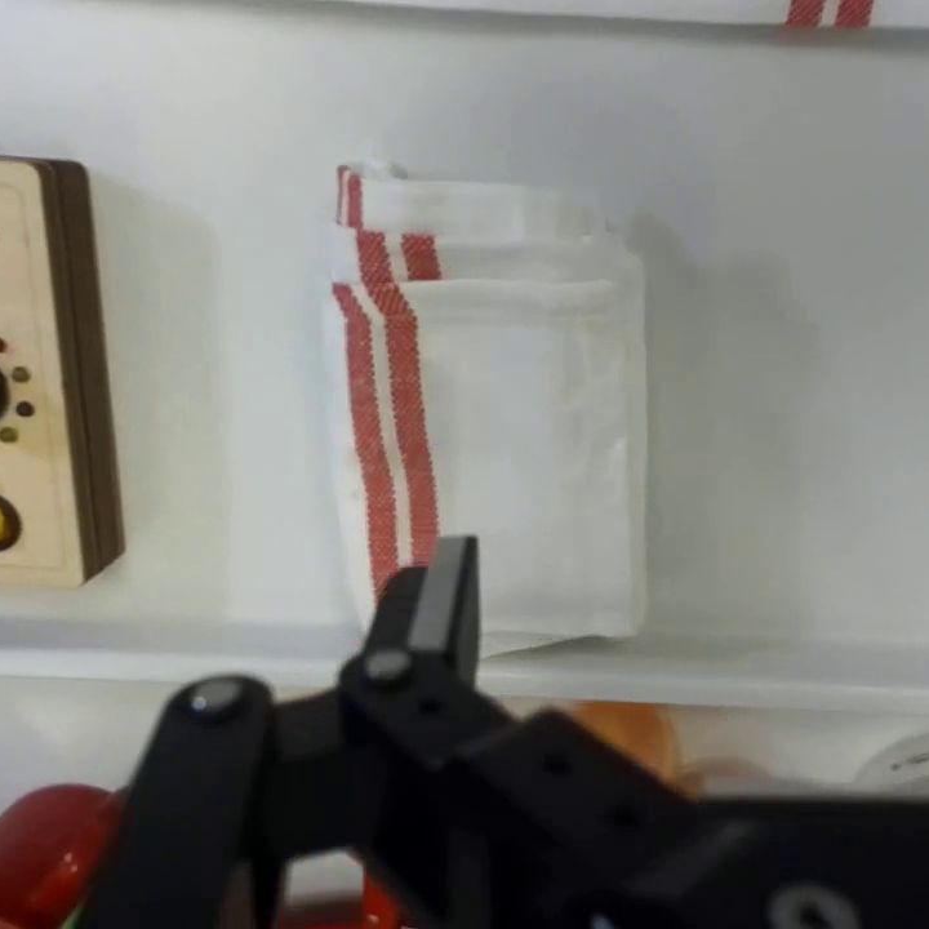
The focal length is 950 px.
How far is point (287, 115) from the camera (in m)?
0.315
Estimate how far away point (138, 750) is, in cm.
39.9
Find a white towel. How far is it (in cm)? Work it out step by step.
Pixel: (485, 363)
Endpoints: (328, 412), (644, 412)
Apparent span = 644 − 328 = 316 px
Real span ≈ 10.5 cm
Distance = focal length × real span / apparent span = 950 × 10.5 / 316 = 31.6 cm
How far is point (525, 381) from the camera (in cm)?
30.9
